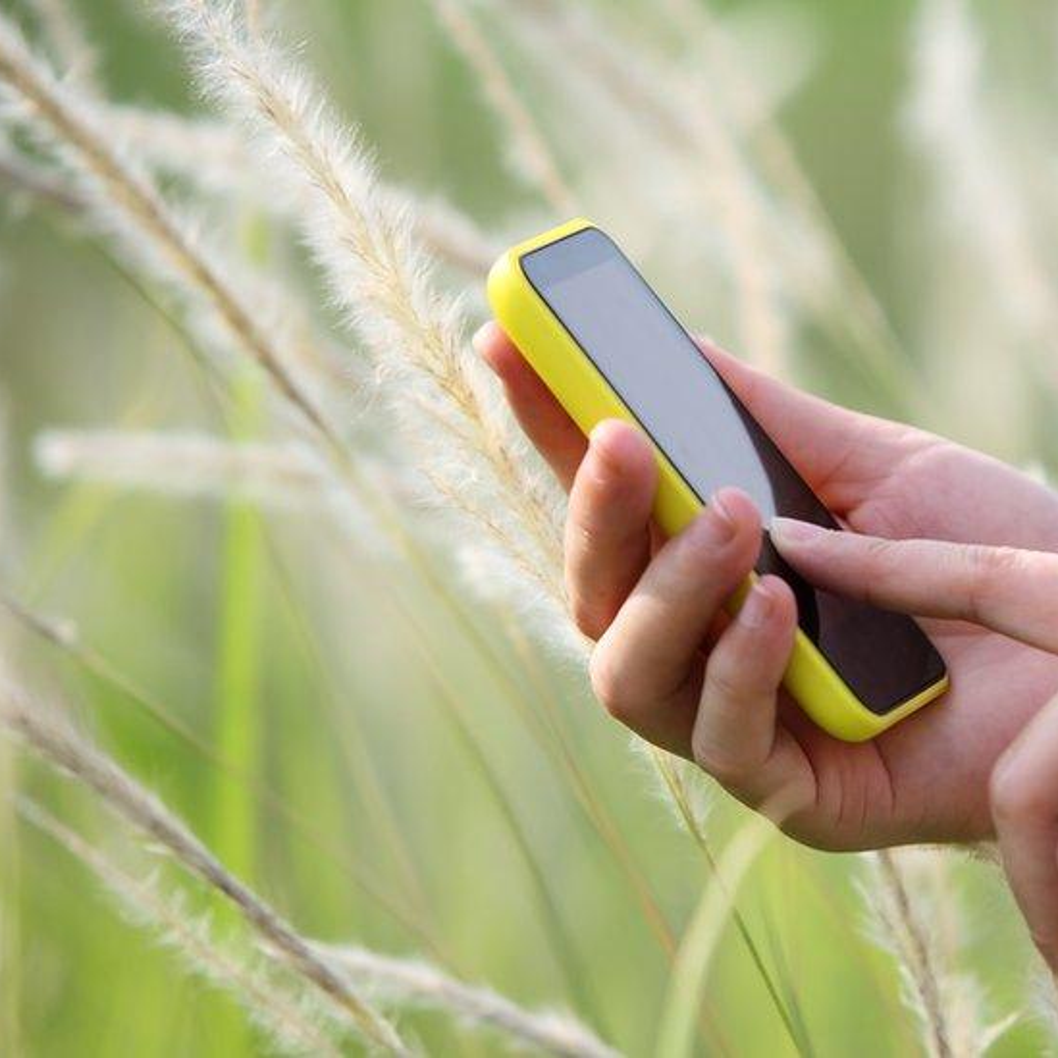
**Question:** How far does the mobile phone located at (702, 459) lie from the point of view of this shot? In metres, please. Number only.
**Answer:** 0.528

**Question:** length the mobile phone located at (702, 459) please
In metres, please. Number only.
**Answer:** 0.110

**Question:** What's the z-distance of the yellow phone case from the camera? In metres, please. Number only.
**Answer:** 0.517

